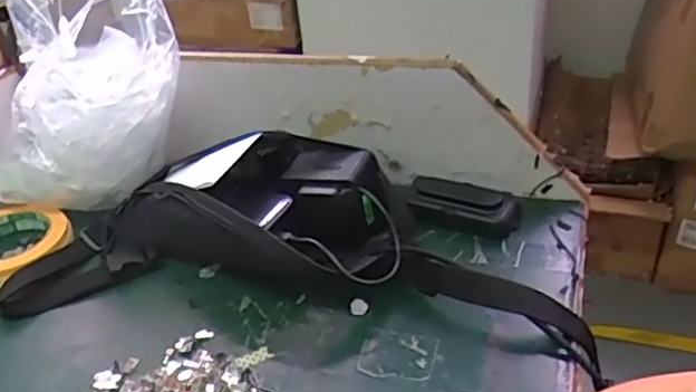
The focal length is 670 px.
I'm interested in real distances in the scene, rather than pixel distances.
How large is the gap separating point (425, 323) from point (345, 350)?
2.66 inches

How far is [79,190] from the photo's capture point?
2.127ft

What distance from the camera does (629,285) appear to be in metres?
1.660

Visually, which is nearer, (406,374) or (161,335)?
(406,374)

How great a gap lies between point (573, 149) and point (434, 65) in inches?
46.82

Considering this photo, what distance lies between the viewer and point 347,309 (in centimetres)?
55.0

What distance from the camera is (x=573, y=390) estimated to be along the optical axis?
47.3cm

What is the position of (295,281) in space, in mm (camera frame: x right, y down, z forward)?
(-44, 71, 559)

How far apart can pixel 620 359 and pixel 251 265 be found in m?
1.192

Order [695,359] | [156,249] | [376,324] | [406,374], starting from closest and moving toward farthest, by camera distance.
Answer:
[406,374], [376,324], [156,249], [695,359]

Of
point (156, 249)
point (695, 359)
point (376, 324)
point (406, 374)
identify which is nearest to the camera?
point (406, 374)

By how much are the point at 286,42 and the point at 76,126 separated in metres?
1.014

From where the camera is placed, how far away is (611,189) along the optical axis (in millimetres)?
1546

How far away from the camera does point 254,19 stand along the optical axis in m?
1.540

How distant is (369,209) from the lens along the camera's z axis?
58.8cm

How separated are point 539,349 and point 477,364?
0.157ft

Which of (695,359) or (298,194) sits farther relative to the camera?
(695,359)

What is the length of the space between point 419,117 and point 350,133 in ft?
0.241

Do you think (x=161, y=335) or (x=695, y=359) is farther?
(x=695, y=359)

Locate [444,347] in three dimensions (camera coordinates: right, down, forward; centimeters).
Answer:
(7.3, 11.4, 50.5)

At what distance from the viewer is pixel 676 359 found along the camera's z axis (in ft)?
4.911

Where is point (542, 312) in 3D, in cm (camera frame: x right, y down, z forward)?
(14.4, 8.6, 49.7)

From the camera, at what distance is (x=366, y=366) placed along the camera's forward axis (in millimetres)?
496
